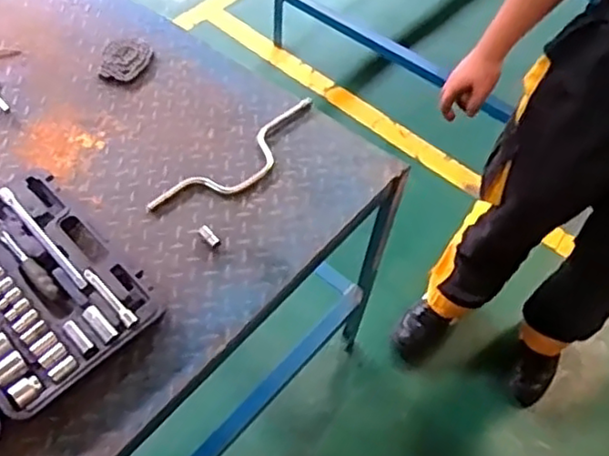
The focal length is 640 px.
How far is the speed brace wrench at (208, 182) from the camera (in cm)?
111.5
